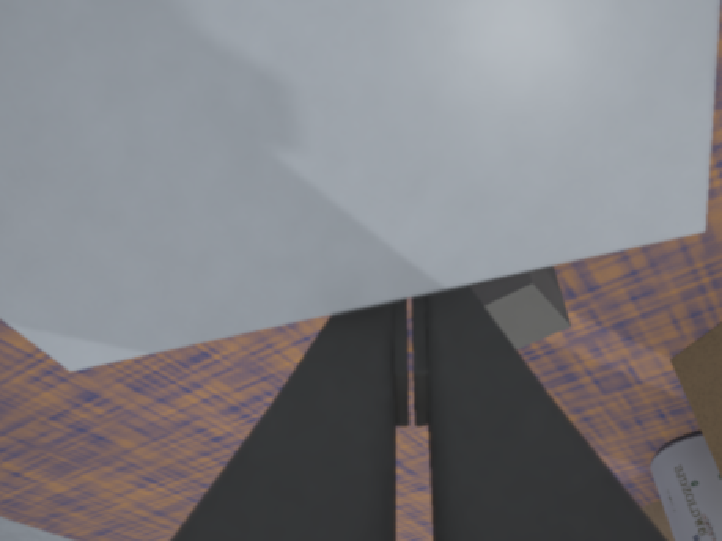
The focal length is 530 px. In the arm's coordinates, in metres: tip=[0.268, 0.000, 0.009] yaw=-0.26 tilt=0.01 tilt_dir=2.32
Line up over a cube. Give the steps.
Cube: at (524, 304)
Where the gripper would land: (407, 96)
Error right in the picture: about 0.040 m
Error up in the picture: about -0.065 m
Picture right, in the arm's axes = (cos(yaw), sin(yaw)) = (cos(-0.26), sin(-0.26)) = (0.966, -0.257)
Picture up, in the arm's axes = (-sin(yaw), cos(yaw)) = (0.257, 0.966)
Move = error right * picture right + error up * picture up = 0.040 * (0.966, -0.257) + (-0.065) * (0.257, 0.966) = (0.022, -0.073) m
Target = tip + move = (0.268, 0.000) + (0.022, -0.073) = (0.290, -0.073) m
Length of the move = sqrt(0.022^2 + (-0.073)^2) = 0.076 m
Already lined up (within 0.02 m)? 0.076 >= 0.02, so no
